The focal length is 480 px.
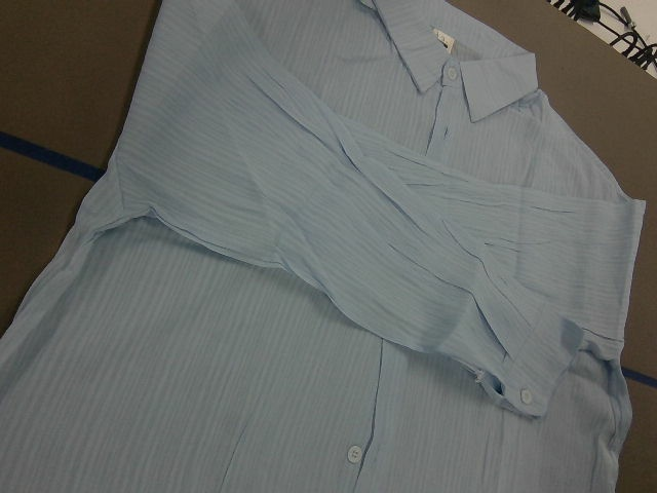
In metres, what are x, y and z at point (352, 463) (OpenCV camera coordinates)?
(0.018, 0.163, 0.364)

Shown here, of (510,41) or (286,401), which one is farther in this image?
(510,41)

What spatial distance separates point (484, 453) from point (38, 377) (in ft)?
1.152

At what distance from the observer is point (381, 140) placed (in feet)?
1.422

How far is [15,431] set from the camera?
0.927 ft

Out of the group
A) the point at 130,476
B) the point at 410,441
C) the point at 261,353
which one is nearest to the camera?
the point at 130,476

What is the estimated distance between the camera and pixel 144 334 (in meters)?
0.321

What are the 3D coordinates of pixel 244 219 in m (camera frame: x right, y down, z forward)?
(-0.064, -0.023, 0.365)

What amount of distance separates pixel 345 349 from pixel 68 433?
19.7cm

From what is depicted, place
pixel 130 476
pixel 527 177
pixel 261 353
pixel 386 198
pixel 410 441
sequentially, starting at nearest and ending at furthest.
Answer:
pixel 130 476
pixel 261 353
pixel 410 441
pixel 386 198
pixel 527 177

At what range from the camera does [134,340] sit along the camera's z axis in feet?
1.043

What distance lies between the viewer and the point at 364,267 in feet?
1.312

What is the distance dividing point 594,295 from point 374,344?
0.889 feet

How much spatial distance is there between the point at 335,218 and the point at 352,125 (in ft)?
0.291

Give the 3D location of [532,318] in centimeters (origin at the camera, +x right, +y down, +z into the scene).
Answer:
(19.7, 6.7, 46.3)

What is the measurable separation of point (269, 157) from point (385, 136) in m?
0.117

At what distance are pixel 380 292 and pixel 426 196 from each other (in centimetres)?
10.4

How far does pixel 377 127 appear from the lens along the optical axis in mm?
435

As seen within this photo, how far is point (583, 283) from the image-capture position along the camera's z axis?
0.504 meters

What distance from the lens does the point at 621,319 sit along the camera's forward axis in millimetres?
505

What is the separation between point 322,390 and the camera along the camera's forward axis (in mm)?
365

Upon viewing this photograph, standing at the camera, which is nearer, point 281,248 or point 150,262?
point 150,262

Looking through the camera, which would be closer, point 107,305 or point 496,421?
point 107,305
